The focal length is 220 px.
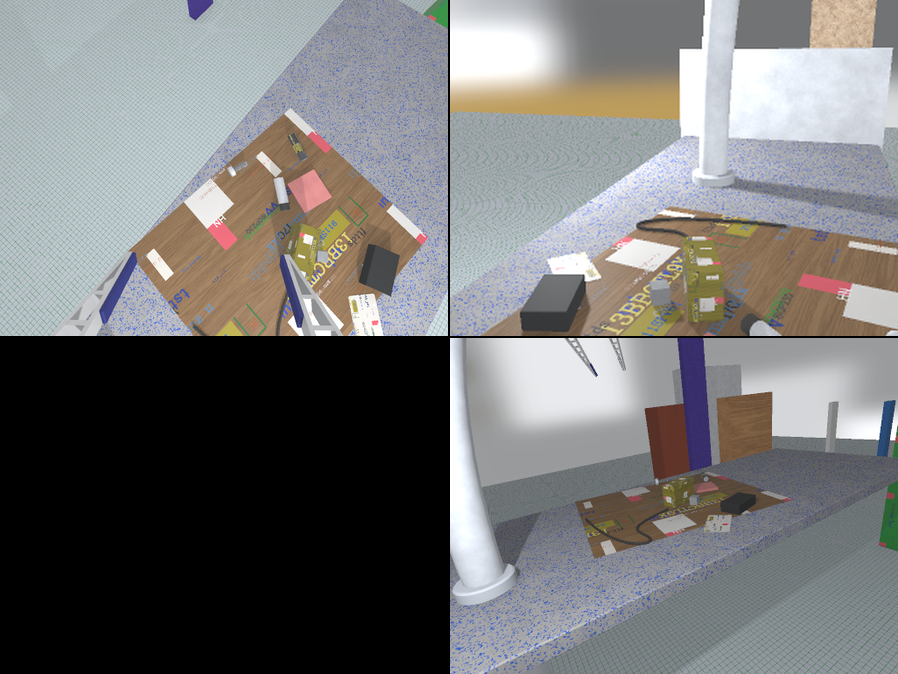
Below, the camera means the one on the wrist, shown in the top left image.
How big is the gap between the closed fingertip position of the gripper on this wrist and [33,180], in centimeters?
134.8

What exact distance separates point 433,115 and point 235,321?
66.1 centimetres

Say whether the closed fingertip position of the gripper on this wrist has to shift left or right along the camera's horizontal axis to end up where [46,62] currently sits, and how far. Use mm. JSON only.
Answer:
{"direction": "left", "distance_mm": 1004}

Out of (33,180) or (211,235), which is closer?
(211,235)

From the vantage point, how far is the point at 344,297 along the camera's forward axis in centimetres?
43.6

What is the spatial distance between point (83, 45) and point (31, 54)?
0.959 feet

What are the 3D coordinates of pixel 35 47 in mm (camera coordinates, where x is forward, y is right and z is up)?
(1267, -1093, 702)

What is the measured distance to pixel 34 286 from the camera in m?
0.977

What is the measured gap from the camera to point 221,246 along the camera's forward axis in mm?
453

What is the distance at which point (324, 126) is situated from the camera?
521mm

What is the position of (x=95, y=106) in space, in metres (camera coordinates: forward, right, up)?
(1.187, -0.700, 0.334)

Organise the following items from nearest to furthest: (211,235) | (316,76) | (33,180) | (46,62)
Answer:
(211,235), (316,76), (33,180), (46,62)

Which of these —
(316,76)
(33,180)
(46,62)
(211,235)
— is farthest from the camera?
(46,62)

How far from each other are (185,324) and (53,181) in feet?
3.447

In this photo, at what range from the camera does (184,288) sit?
1.422 feet

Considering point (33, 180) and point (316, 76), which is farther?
point (33, 180)

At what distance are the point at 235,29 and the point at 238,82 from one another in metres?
0.362

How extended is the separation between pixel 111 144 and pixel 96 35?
2.299 feet

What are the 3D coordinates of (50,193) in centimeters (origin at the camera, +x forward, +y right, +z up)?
(107.4, -85.4, -12.6)

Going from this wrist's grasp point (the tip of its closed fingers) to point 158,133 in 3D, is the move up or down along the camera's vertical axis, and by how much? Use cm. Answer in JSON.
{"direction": "up", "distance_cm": 23.6}

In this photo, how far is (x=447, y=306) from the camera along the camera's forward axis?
0.992 metres

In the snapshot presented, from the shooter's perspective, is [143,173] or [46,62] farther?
[46,62]

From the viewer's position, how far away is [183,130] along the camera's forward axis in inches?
45.93

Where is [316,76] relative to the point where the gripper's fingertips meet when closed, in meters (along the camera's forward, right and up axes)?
(0.429, 0.245, 0.283)

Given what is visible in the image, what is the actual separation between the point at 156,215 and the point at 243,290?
0.725 m

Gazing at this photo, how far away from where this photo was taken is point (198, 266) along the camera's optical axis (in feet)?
1.455

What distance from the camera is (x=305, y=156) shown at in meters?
0.484
